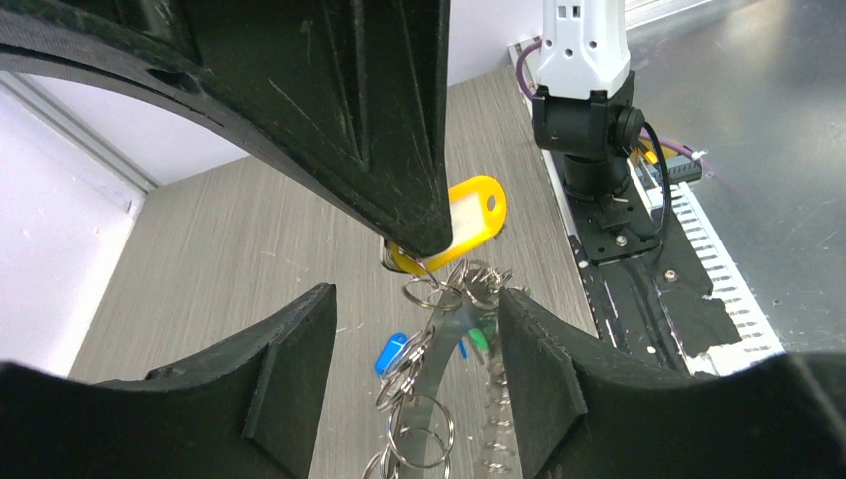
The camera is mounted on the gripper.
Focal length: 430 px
<question>gripper close to the blue-tagged key at 397,339: should it move right or left to back off?
[A] right
[B] left</question>
<answer>A</answer>
<question>If the gripper moved straight forward, would it pass the yellow tag at 477,195 at a distance of more than 0.02 meters?
[A] No
[B] Yes</question>
<answer>B</answer>
<question>compared to the yellow tag at 477,195, is the blue-tagged key at 397,339 farther from or closer to the camera?
[A] farther
[B] closer</question>
<answer>A</answer>
<question>Considering only the vertical axis of the image, is the yellow tag at 477,195 down or up from the blue-tagged key at 397,339?
[A] down
[B] up</question>
<answer>B</answer>
